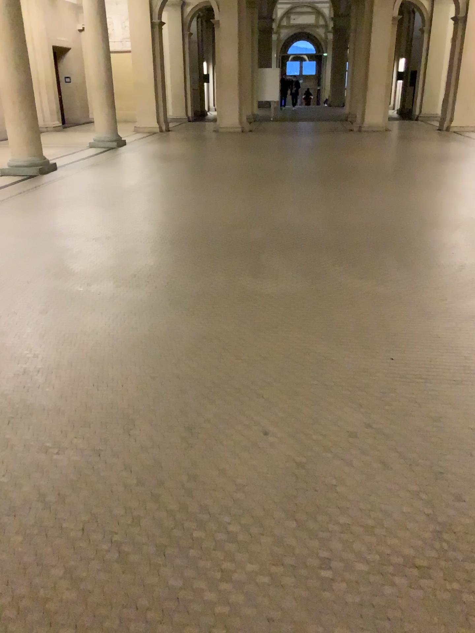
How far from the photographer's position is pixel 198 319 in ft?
11.5

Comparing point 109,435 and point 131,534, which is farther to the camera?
point 109,435

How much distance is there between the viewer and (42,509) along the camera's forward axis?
76.7 inches

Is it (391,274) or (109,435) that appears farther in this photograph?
(391,274)

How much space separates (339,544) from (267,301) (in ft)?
7.05

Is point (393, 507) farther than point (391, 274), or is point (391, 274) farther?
point (391, 274)

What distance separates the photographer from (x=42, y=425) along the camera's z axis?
2.43m

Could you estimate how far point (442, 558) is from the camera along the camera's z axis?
1727 mm

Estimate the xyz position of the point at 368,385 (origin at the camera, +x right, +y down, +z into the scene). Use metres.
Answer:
(0.68, 0.39, 2.71)

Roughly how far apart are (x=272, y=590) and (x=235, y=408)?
101 centimetres

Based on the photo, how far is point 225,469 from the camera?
2133 mm

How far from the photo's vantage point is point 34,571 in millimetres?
1702

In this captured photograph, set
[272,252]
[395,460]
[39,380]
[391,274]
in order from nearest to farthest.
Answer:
[395,460] → [39,380] → [391,274] → [272,252]

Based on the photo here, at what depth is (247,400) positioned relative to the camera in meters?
2.60

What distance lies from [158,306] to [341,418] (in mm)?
1707

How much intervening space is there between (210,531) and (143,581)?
0.28 m

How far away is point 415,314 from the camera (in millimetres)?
3521

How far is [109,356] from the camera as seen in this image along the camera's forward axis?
3.05 meters

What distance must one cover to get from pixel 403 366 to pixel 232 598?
5.55 ft

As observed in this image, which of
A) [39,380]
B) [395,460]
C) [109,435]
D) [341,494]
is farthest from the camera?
[39,380]

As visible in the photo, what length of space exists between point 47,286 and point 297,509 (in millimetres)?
2918

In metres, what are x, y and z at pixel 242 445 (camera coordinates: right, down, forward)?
(0.03, 0.59, 2.28)

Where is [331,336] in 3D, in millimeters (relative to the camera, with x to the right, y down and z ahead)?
(586, 165, 3234)
